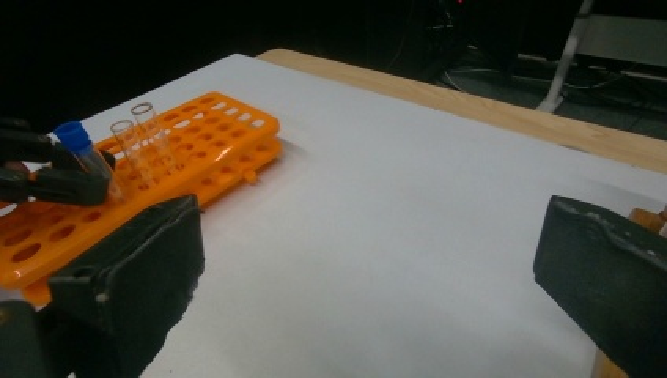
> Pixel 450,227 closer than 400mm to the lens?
yes
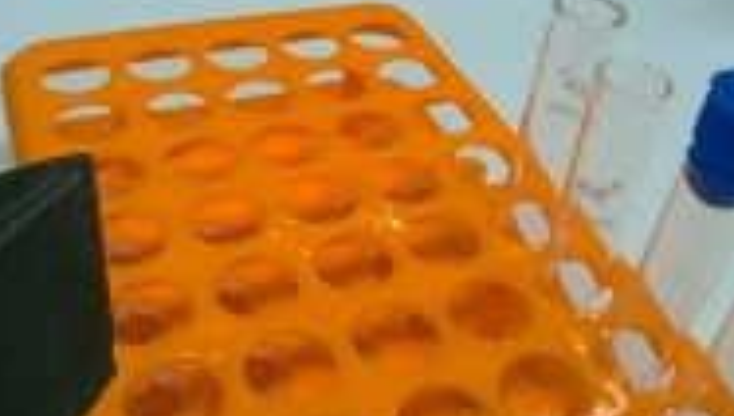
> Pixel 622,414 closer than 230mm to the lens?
yes
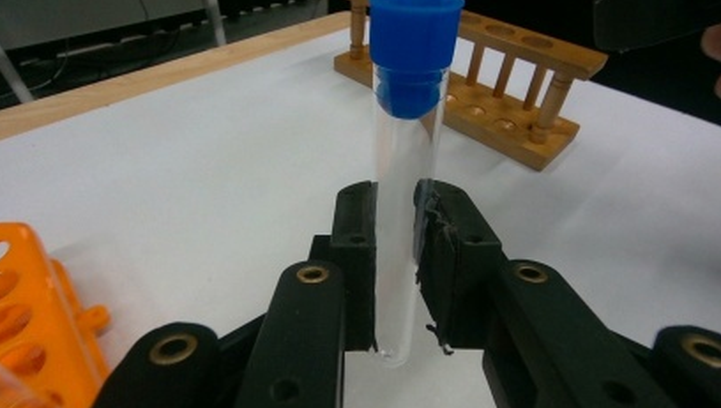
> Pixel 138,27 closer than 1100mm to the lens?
no
